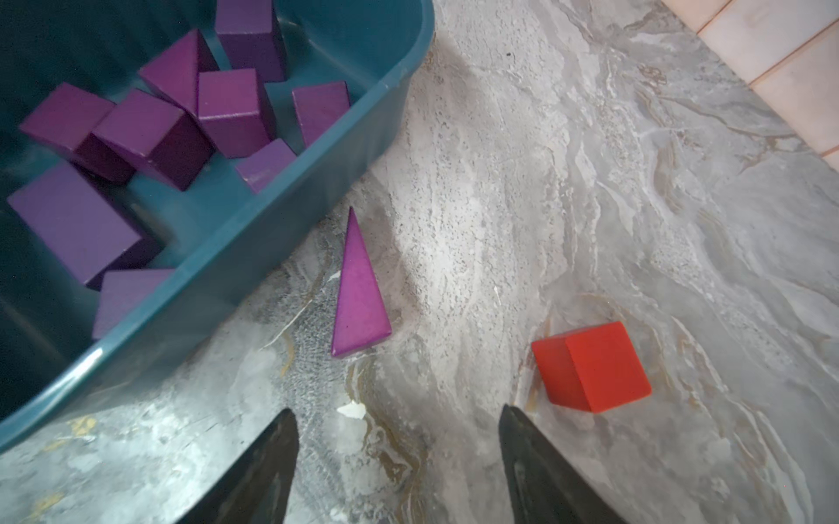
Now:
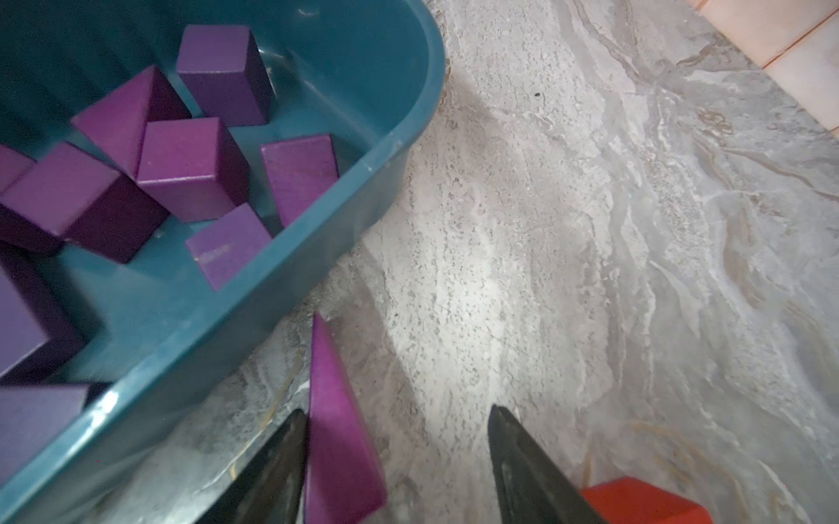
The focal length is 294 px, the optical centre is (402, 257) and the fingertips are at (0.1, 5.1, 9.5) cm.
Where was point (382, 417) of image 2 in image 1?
[394, 295]
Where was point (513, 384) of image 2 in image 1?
[492, 271]
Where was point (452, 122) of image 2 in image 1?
[439, 77]
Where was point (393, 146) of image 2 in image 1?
[400, 72]
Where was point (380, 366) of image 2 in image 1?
[391, 261]
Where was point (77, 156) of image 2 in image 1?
[148, 98]
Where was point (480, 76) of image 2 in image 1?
[461, 40]
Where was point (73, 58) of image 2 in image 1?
[127, 23]
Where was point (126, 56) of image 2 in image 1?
[166, 24]
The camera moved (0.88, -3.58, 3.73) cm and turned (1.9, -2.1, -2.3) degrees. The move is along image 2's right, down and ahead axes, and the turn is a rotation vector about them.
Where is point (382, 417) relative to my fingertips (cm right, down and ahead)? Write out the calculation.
In image 1: (394, 295)
Lens distortion: small
Without the rotation = (394, 295) rotated by (-1.9, 2.1, 2.3) degrees = (403, 305)
Parallax in y = 305 - 417 = -112 px
Pixels from centre = 305 - 257 = 48 px
Depth = (focal length * move down - pixels from centre * move ahead) / parallax = (294 * (-3.58) - 48 * 3.73) / (-112) = (-1052.52 - 179.04) / (-112) = -1231.56 / (-112) = 11.0 cm
Right of the camera ≈ -0.8 cm
Down from the camera ≈ 5.6 cm
From the fingertips = (right, down, depth) - fingertips = (-0.8, 5.6, 11.0) - (0.1, 5.1, 9.5) = (-0.9, 0.5, 1.5) cm
Between the fingers? maybe
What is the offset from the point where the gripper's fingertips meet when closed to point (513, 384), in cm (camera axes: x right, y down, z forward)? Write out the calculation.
In image 1: (492, 271)
Lens distortion: small
Without the rotation = (492, 271) rotated by (-1.9, 2.1, 2.3) degrees = (503, 285)
Parallax in y = 285 - 384 = -99 px
Pixels from centre = 285 - 257 = 28 px
Depth = (focal length * move down - pixels from centre * move ahead) / parallax = (294 * (-3.58) - 28 * 3.73) / (-99) = (-1052.52 - 104.44) / (-99) = -1156.96 / (-99) = 11.7 cm
Right of the camera ≈ 4.4 cm
Down from the camera ≈ 4.7 cm
From the fingertips = (right, down, depth) - fingertips = (4.4, 4.7, 11.7) - (0.1, 5.1, 9.5) = (4.3, -0.4, 2.2) cm
Between the fingers? no
